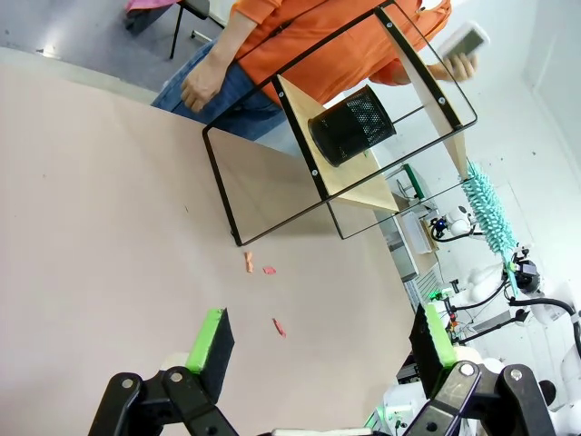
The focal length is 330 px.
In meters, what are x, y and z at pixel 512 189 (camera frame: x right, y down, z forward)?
(2.831, -0.428, 3.514)

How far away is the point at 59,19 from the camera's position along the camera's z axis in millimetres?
1059

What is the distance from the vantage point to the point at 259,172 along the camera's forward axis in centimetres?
62.2

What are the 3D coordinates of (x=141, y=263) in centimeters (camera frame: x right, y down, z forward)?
(-16.1, 4.4, 32.8)

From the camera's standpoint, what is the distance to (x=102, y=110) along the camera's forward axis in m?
0.356

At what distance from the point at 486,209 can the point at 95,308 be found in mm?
859

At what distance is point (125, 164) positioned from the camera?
36.1 centimetres

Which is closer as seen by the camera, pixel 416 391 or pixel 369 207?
pixel 369 207

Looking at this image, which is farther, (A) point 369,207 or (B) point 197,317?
(A) point 369,207

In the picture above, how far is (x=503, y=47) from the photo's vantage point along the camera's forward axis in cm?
273.7

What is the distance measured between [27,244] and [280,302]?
36.9cm

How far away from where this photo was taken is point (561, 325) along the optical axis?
3007 mm

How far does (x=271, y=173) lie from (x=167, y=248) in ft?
1.112

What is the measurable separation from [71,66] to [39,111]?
45.46 inches

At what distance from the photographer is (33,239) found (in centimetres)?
23.3

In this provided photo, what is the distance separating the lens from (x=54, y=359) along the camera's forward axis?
0.206 m

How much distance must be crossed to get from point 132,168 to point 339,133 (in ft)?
0.891

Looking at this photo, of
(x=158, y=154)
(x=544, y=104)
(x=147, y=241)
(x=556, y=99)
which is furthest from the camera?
(x=544, y=104)

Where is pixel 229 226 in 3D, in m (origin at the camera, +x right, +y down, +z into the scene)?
(-0.090, 0.005, 0.480)

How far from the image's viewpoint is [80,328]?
24.1cm

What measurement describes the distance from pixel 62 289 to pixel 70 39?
148.1cm

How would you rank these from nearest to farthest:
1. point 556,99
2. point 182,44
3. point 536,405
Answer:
point 536,405, point 182,44, point 556,99

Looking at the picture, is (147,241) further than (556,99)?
No
